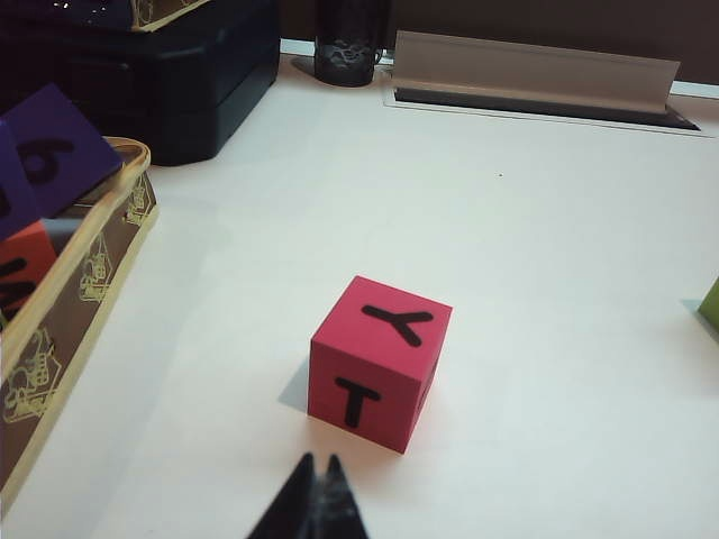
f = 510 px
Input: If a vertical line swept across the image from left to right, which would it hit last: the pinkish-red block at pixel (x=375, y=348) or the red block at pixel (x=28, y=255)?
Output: The pinkish-red block.
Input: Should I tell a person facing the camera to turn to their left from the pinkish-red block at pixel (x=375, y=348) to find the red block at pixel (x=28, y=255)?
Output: No.
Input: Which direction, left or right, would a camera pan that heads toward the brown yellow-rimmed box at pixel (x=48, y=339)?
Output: Left.
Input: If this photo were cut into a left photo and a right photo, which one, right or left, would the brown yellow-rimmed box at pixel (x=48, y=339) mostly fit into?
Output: Left.
